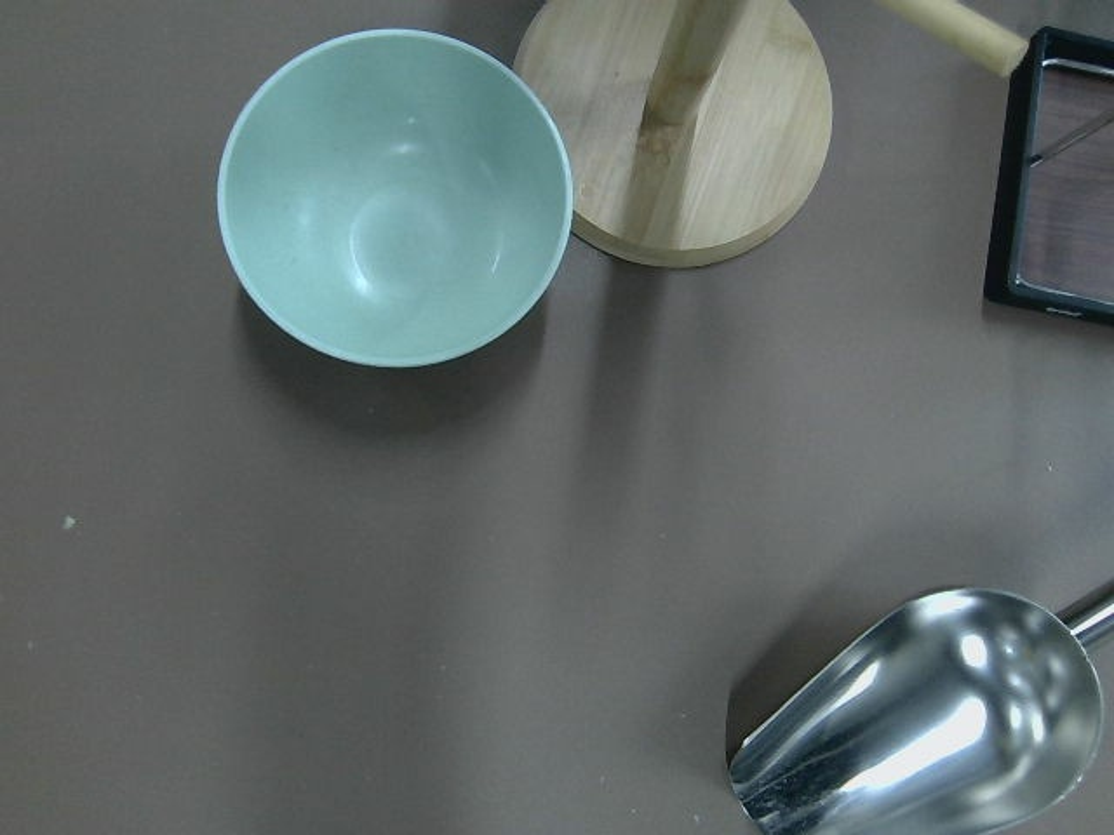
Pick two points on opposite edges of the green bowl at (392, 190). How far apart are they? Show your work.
Real span: about 13.5 cm
Edge pixels: (216, 199), (571, 199)
Span in pixels = 571 - 216 = 355 px
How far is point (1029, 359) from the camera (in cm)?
38.1
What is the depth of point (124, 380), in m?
0.351
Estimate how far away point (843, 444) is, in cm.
37.0
